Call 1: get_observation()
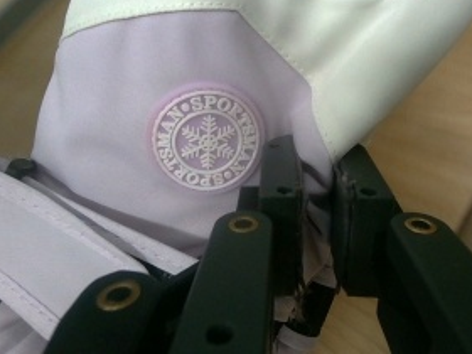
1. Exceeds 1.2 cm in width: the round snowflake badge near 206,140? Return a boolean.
True
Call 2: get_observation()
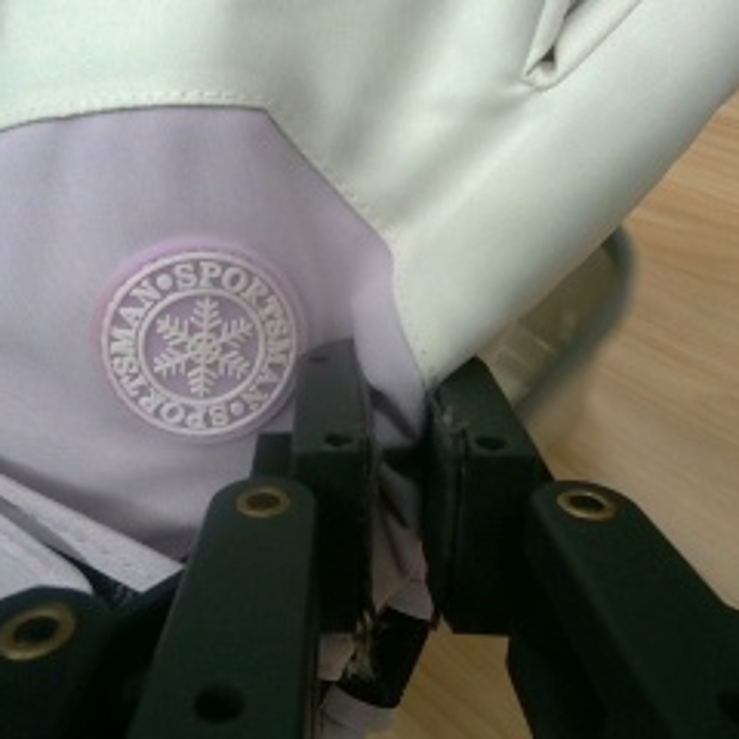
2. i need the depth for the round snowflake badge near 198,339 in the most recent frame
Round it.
About 9 cm
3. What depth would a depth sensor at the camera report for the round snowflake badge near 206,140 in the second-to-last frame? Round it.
About 9 cm
